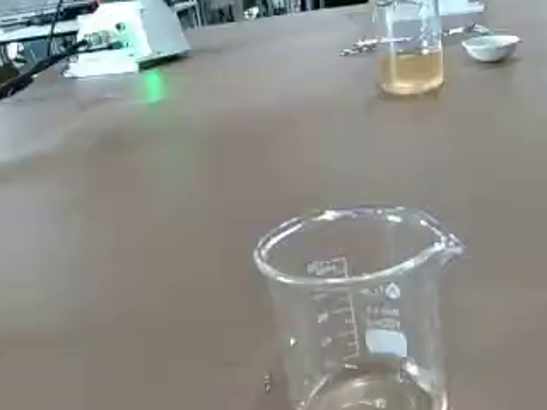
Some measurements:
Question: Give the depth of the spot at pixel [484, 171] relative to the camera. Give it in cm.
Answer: 44.9 cm

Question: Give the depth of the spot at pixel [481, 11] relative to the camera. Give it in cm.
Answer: 125.4 cm

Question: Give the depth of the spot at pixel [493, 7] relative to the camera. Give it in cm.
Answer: 128.2 cm

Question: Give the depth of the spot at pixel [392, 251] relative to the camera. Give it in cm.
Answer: 22.5 cm

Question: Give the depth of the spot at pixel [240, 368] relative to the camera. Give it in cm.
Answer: 28.1 cm

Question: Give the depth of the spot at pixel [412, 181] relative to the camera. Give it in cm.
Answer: 45.4 cm

